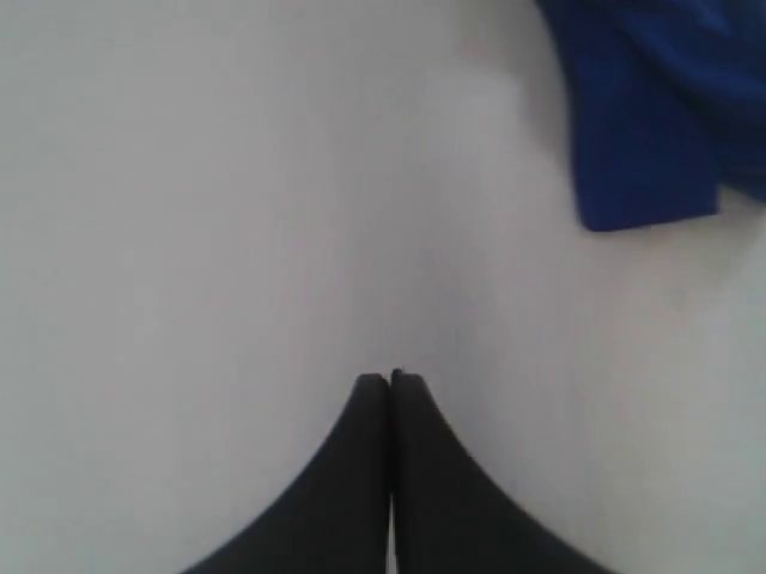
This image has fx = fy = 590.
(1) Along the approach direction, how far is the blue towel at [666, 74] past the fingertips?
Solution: Looking down the gripper's axis, the fingertips are behind the blue towel at [666, 74] by 22.0 centimeters.
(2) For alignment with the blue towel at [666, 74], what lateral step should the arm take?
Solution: To be in line with the blue towel at [666, 74], the fingertips should slide 14.5 centimeters to the right.
